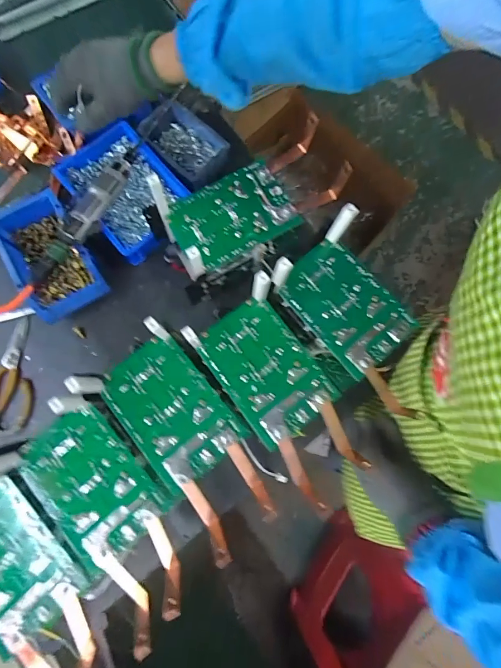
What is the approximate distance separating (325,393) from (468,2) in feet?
1.244

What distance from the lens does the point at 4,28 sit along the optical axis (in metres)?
0.653

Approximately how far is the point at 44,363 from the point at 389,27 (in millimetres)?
605

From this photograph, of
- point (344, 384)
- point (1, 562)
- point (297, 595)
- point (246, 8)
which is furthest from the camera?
point (297, 595)

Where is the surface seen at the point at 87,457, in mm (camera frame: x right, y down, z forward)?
(-195, 145, 453)

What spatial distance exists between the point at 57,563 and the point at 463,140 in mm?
1838

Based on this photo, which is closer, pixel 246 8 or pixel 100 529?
pixel 246 8

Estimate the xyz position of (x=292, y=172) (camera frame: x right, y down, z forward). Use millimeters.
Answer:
(141, -548, 1249)

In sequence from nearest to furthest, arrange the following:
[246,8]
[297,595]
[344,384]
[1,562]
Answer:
[246,8]
[1,562]
[344,384]
[297,595]

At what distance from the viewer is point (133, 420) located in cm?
46.6

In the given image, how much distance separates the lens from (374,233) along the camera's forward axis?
1256mm

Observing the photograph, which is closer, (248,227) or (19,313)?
(248,227)

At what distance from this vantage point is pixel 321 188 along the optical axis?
129.0 cm

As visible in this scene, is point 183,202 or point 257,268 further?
point 257,268

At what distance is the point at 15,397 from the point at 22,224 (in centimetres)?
27.5

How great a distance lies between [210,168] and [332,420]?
441 mm

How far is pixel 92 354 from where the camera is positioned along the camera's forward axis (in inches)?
23.69

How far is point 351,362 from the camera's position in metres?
0.489

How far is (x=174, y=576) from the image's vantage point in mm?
451

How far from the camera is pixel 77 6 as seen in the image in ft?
2.208

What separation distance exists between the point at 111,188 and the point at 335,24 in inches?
14.77

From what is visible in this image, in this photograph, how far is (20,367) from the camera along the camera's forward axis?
590 mm

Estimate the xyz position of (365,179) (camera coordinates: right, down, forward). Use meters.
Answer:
(0.377, -0.512, 1.233)
